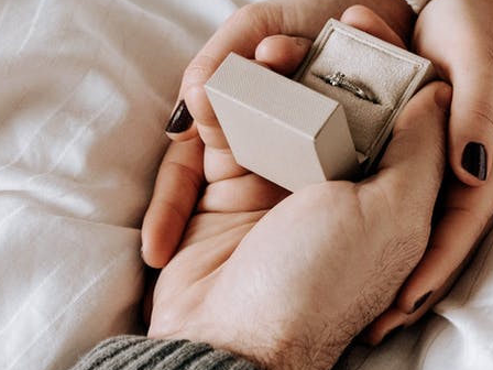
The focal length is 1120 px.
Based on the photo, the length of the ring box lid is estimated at 6.5 cm.
